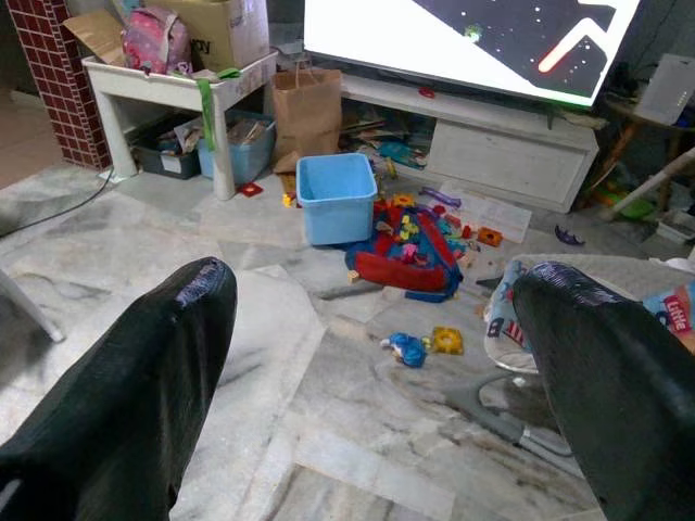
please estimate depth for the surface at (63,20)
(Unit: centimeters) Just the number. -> 129.6
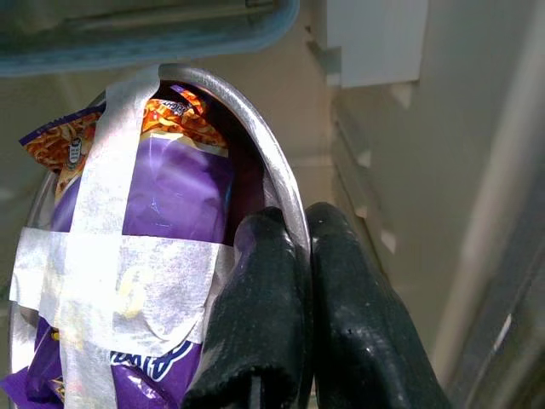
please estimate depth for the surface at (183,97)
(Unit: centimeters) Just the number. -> 12.3
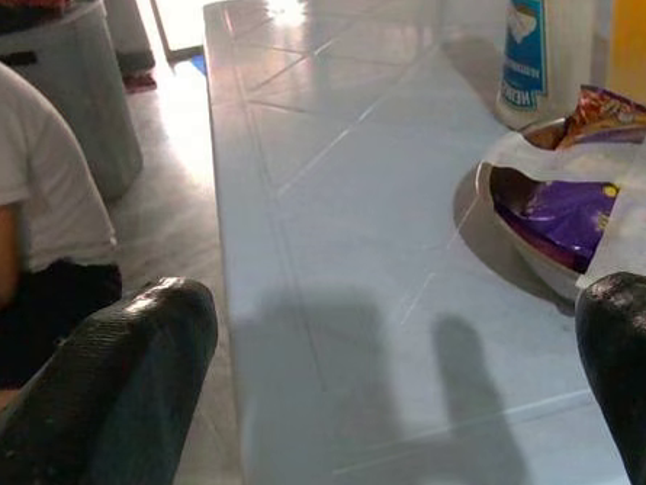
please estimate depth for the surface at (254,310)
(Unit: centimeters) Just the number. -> 25.8
